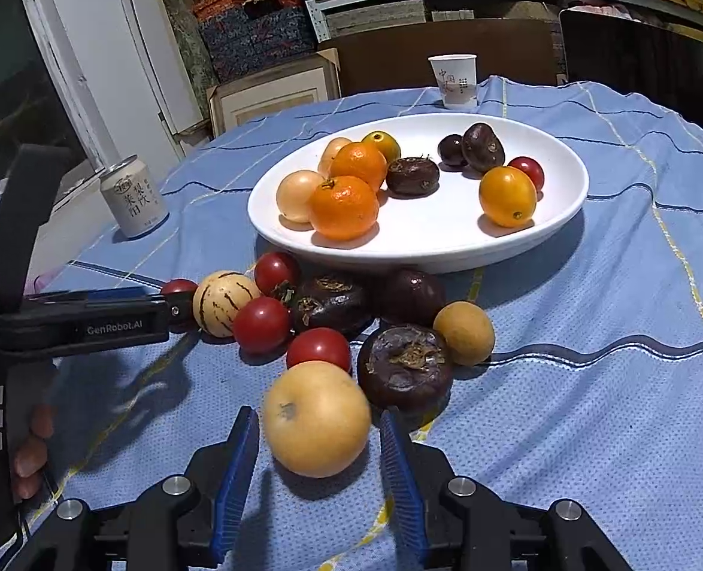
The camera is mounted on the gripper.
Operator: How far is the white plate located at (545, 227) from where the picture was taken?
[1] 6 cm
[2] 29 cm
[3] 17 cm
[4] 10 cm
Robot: [3]
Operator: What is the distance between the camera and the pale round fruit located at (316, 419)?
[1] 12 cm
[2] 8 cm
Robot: [1]
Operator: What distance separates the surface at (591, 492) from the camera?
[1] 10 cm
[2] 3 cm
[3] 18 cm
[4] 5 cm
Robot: [1]
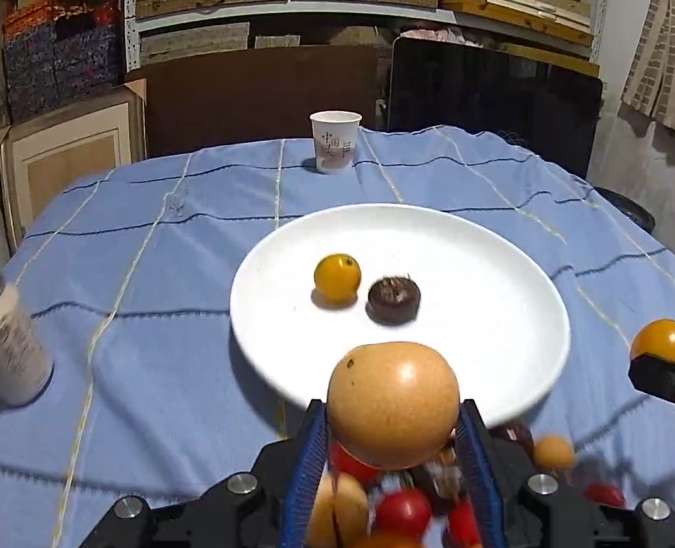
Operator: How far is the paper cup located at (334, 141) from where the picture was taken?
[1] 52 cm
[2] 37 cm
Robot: [1]
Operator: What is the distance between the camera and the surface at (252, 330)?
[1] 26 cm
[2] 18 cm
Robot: [1]
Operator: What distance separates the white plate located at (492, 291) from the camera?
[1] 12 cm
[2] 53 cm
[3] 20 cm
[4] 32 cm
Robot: [4]
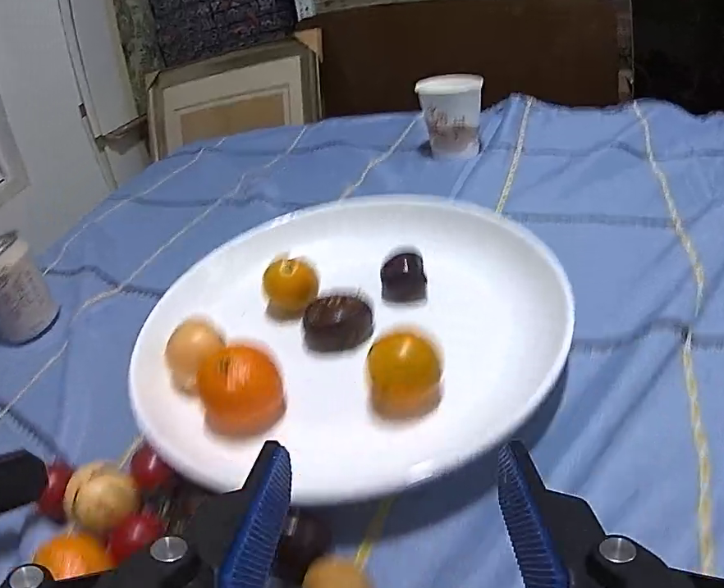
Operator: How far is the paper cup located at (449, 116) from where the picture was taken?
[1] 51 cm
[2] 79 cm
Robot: [1]
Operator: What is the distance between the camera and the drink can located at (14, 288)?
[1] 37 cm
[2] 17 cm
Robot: [1]
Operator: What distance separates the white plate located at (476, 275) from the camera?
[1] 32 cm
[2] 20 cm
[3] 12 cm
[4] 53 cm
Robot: [1]
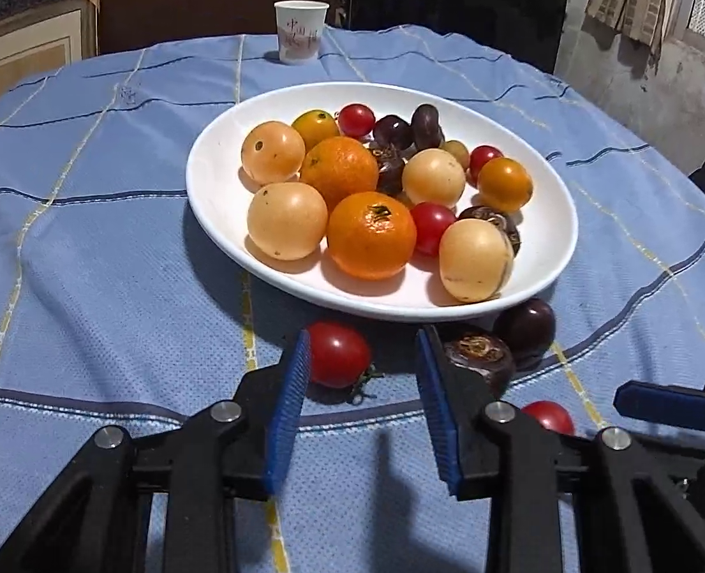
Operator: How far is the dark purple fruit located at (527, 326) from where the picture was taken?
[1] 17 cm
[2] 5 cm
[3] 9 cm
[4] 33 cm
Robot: [1]
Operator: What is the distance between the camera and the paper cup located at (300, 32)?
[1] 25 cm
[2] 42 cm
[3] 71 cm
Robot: [2]
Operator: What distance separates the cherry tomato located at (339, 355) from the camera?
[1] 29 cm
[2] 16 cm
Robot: [2]
